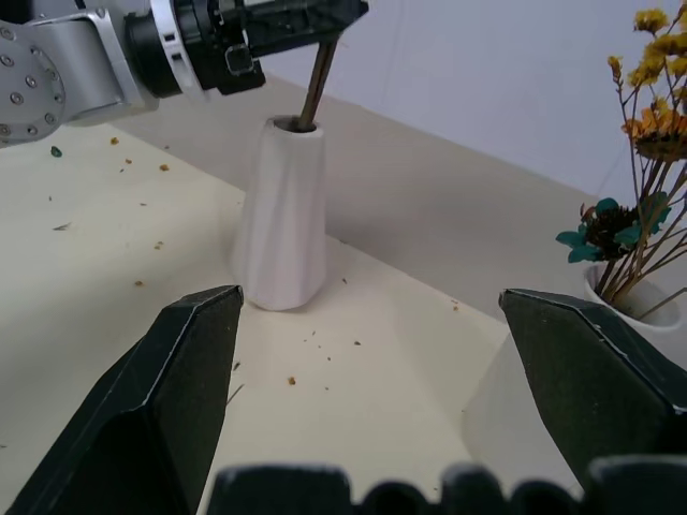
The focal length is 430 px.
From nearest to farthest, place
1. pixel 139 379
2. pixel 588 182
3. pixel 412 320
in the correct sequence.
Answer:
pixel 139 379
pixel 412 320
pixel 588 182

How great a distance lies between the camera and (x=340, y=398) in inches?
11.84

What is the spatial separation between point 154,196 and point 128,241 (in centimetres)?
8.4

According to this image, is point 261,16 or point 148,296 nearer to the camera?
point 261,16

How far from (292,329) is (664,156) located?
10.33 inches

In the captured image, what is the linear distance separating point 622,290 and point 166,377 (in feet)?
0.73

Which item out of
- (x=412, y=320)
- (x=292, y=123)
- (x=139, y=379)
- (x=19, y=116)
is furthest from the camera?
(x=412, y=320)

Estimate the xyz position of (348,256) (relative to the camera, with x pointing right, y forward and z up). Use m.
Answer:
(0.010, 0.435, -0.001)

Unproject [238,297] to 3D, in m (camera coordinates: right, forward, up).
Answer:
(-0.025, 0.104, -0.010)

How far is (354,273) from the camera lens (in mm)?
417

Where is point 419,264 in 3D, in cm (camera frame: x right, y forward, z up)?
(8.6, 45.0, -0.9)

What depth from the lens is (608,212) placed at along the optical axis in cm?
20.6

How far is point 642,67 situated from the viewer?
0.16 meters

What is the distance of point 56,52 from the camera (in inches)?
7.94

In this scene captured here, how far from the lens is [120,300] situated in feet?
1.08

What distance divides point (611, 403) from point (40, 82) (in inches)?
9.92

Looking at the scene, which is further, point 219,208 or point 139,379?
point 219,208

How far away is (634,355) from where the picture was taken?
0.07 meters

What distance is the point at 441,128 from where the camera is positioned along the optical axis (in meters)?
0.72

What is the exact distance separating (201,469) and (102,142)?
566 millimetres

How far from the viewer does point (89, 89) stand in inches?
8.51

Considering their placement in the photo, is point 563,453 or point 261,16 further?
point 261,16

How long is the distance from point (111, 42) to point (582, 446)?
9.89 inches
